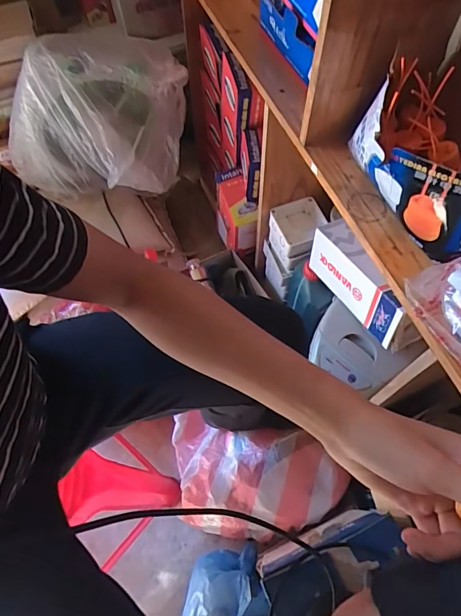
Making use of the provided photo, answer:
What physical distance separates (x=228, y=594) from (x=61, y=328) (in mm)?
615

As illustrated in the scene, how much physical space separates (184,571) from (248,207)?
0.883 meters

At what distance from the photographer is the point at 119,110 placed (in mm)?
1021

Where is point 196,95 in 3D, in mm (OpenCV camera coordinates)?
(-97, -604, 1162)

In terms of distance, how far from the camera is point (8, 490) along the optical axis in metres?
0.349

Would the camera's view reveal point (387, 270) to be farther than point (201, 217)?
No

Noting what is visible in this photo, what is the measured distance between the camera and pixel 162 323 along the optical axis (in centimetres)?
38.2

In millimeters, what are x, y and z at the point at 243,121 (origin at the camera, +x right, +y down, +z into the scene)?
(30, -421, 921)

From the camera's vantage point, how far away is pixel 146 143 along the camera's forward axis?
1.070 meters

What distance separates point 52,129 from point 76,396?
78.3 centimetres

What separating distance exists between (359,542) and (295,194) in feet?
2.226

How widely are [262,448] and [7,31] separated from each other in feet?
3.550

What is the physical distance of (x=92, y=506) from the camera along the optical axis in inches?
24.74

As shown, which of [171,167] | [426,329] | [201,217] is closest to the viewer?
[426,329]

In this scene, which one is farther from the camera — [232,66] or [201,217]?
[201,217]

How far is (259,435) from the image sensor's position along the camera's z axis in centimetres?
82.3

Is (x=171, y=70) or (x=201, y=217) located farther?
(x=201, y=217)

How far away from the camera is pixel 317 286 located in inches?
33.55

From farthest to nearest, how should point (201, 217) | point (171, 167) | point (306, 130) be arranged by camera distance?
point (201, 217) > point (171, 167) > point (306, 130)

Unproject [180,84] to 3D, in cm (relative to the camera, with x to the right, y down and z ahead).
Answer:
(-12.3, -55.2, 101.1)

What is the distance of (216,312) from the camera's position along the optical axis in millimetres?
368

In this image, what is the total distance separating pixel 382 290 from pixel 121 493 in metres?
0.550

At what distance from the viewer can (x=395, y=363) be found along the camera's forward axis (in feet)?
2.256
